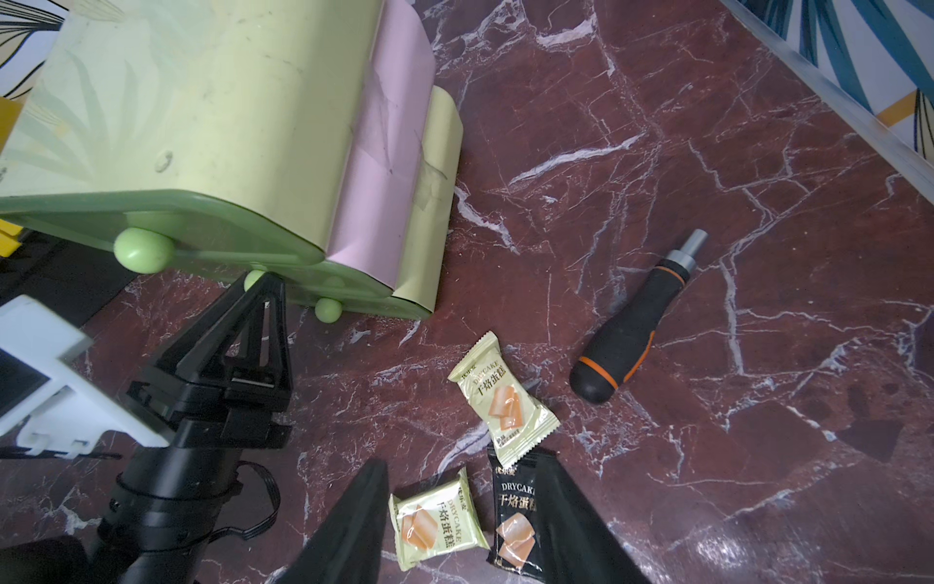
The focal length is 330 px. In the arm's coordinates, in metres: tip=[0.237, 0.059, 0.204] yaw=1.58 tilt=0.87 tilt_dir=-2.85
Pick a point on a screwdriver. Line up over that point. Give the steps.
Screwdriver: pixel (611, 359)
Spot straight below the gripper: (533, 440)
Error right in the picture ≈ 0.060 m
Error up in the picture ≈ 0.051 m
Picture right, in the arm's axes = (cos(yaw), sin(yaw)) = (cos(1.58), sin(1.58)) = (-0.009, 1.000)
Picture up, in the arm's axes = (-sin(yaw), cos(yaw)) = (-1.000, -0.009)
Move = error right · picture right + error up · picture up = 0.060 · (-0.009, 1.000) + 0.051 · (-1.000, -0.009) = (-0.052, 0.060) m
Target = tip + move = (0.237, 0.059) + (-0.052, 0.060) = (0.185, 0.119) m
Distance to move = √((-0.052)² + 0.060²) = 0.079 m
Lined up before moving (within 0.02 m)? 0.079 ≥ 0.02, so no
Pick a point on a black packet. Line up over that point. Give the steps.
Black packet: pixel (513, 481)
Spot straight below the gripper: (533, 440)
Error right in the picture ≈ -0.017 m
Error up in the picture ≈ -0.028 m
Picture right, in the arm's axes = (cos(yaw), sin(yaw)) = (cos(1.58), sin(1.58)) = (-0.009, 1.000)
Picture up, in the arm's axes = (-sin(yaw), cos(yaw)) = (-1.000, -0.009)
Move = error right · picture right + error up · picture up = -0.017 · (-0.009, 1.000) + (-0.028) · (-1.000, -0.009) = (0.028, -0.017) m
Target = tip + move = (0.237, 0.059) + (0.028, -0.017) = (0.265, 0.042) m
Distance to move = √(0.028² + (-0.017)²) = 0.033 m
Lined up before moving (within 0.02 m)? 0.033 ≥ 0.02, so no
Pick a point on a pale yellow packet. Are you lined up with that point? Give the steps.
Pale yellow packet: pixel (520, 420)
Spot straight below the gripper: (533, 440)
Error right in the picture ≈ -0.009 m
Error up in the picture ≈ 0.013 m
Picture right, in the arm's axes = (cos(yaw), sin(yaw)) = (cos(1.58), sin(1.58)) = (-0.009, 1.000)
Picture up, in the arm's axes = (-sin(yaw), cos(yaw)) = (-1.000, -0.009)
Move = error right · picture right + error up · picture up = -0.009 · (-0.009, 1.000) + 0.013 · (-1.000, -0.009) = (-0.013, -0.009) m
Target = tip + move = (0.237, 0.059) + (-0.013, -0.009) = (0.224, 0.050) m
Distance to move = √((-0.013)² + (-0.009)²) = 0.016 m
Lined up (within 0.02 m)? 0.016 < 0.02, so yes
